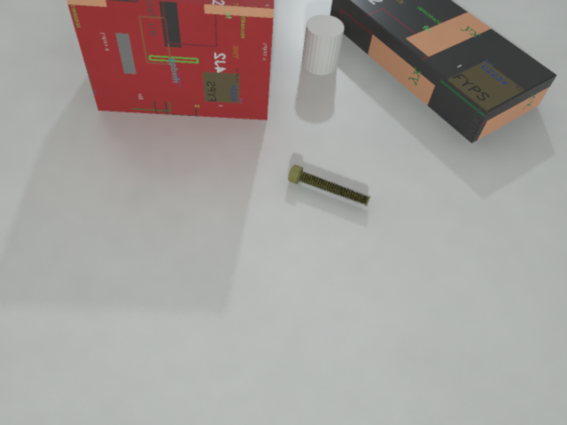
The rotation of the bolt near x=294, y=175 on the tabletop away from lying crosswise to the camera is 23°.
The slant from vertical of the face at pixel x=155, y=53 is 0°.
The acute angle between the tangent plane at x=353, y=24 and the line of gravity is 0°.
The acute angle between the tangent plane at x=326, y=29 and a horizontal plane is 0°.
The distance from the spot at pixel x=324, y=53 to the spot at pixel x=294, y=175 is 91 millimeters.
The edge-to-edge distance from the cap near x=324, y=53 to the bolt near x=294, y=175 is 82 millimeters.
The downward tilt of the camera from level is 54°.
